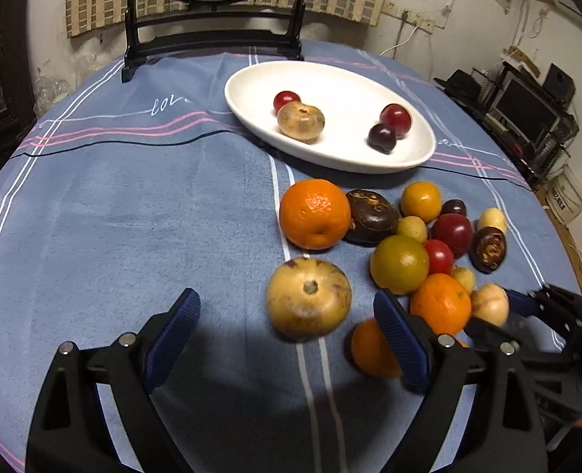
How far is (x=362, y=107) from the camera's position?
0.970 feet

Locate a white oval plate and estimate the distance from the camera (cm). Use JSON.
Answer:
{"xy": [416, 159], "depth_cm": 20.8}

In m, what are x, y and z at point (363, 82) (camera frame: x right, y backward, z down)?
(0.114, -0.310, -0.237)

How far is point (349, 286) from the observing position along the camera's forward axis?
4.81 inches

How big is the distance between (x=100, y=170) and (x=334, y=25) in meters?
1.169

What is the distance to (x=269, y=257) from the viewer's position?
15.5 centimetres

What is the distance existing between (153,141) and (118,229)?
107 mm

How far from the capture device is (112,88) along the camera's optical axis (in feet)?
0.866

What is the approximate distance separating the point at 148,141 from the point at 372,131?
0.231 m

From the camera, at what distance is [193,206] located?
166 millimetres

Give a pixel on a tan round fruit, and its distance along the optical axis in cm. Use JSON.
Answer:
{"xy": [308, 299], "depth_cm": 11.4}

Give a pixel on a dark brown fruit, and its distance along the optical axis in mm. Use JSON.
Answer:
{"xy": [371, 216], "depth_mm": 162}

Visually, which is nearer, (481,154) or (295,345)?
(295,345)

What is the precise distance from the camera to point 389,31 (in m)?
0.806

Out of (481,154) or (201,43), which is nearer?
(481,154)

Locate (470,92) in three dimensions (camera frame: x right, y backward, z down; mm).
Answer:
(947, -832, -727)

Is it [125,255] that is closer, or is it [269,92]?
[125,255]

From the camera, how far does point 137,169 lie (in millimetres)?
176

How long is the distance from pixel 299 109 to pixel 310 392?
0.224 m

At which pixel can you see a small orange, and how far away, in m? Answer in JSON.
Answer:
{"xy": [373, 348], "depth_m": 0.106}

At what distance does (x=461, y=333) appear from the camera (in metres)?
0.140
